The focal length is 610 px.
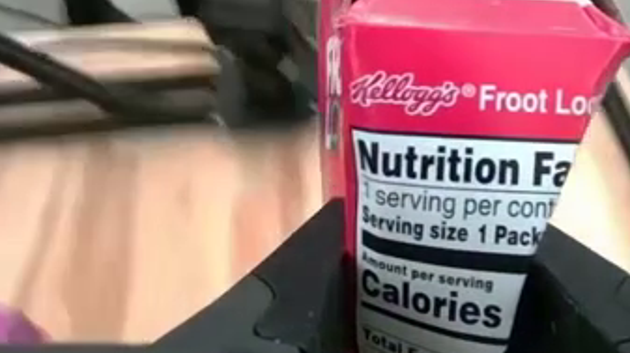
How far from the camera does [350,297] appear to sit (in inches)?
3.58

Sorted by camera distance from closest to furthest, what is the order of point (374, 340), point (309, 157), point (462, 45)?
point (462, 45)
point (374, 340)
point (309, 157)

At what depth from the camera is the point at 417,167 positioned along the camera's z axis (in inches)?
2.97

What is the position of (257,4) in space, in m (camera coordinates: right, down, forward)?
(-0.054, -0.164, 0.567)

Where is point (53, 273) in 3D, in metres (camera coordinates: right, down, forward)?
(-0.242, 0.089, 0.588)

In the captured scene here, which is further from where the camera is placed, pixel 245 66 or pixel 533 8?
pixel 245 66

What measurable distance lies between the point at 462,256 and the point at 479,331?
0.013 meters

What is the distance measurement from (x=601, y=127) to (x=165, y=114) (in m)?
0.476

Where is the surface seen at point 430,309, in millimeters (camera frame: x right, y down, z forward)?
(16, 18, 85)

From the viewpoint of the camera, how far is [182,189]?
0.633m

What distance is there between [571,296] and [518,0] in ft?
0.118

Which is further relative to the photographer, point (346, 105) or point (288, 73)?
point (288, 73)

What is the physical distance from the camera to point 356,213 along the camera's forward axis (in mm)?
82

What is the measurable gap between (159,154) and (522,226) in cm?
61.8

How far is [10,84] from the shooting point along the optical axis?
721mm

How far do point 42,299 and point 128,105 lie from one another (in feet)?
0.711

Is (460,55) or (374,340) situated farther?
(374,340)

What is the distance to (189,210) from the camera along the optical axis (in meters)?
0.616

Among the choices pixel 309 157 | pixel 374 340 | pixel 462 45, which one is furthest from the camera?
pixel 309 157

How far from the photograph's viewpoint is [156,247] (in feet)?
1.953

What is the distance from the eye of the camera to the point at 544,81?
0.067 metres

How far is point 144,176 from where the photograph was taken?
64.7 centimetres

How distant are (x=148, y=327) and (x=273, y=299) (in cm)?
51.1
